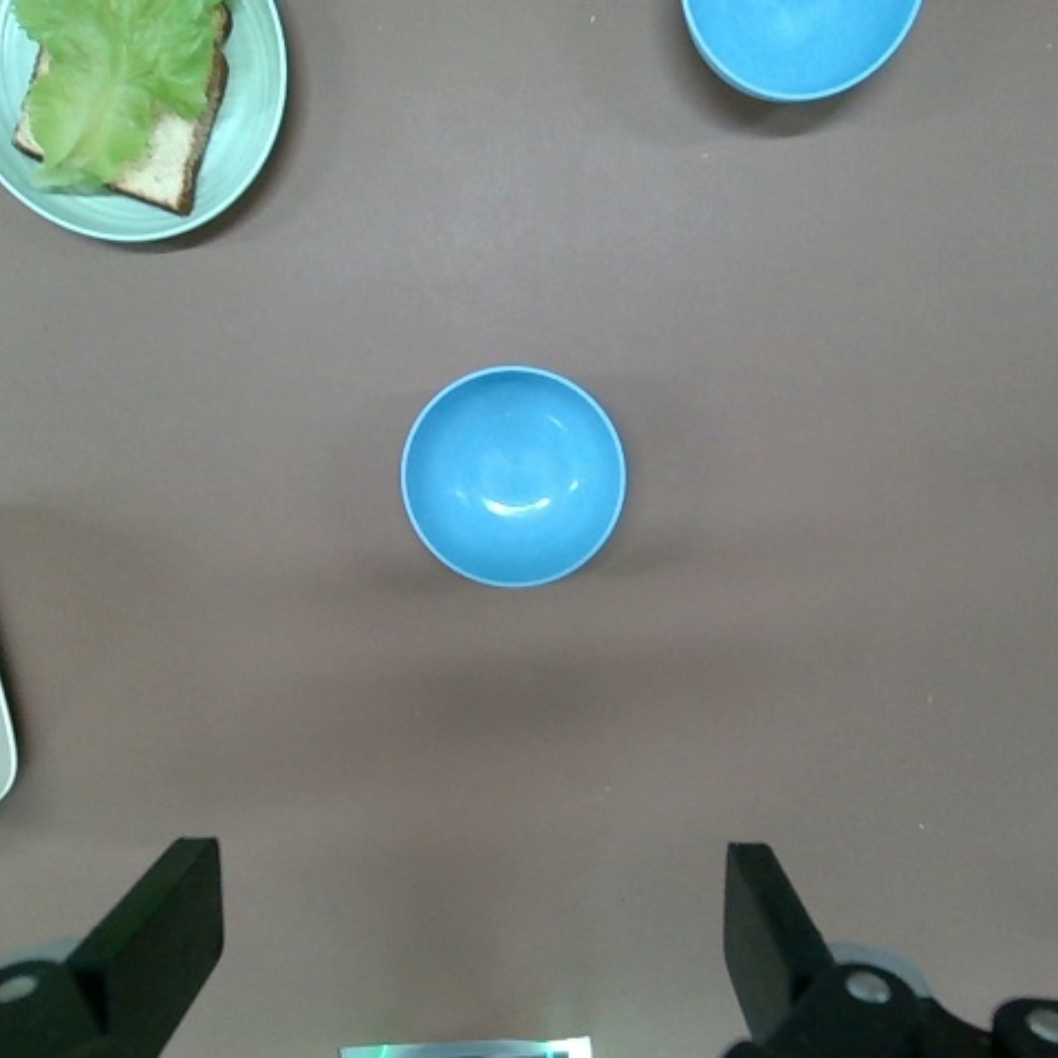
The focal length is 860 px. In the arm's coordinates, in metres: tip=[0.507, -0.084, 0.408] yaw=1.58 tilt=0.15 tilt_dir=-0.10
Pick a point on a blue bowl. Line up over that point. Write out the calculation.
Blue bowl: at (512, 457)
Where the gripper would land: (524, 490)
Error right in the image: about -0.008 m
Error up in the image: about 0.021 m
Image right, in the arm's axes = (cos(yaw), sin(yaw)) = (cos(1.58), sin(1.58)) = (-0.009, 1.000)
Image up, in the arm's axes = (-sin(yaw), cos(yaw)) = (-1.000, -0.009)
Move = error right * image right + error up * image up = -0.008 * (-0.009, 1.000) + 0.021 * (-1.000, -0.009) = (-0.021, -0.008) m
New position = tip + move = (0.507, -0.084) + (-0.021, -0.008) = (0.486, -0.092) m
Distance to move = sqrt((-0.021)^2 + (-0.008)^2) = 0.022 m
Lined up already (within 0.02 m)? 0.022 >= 0.02, so no
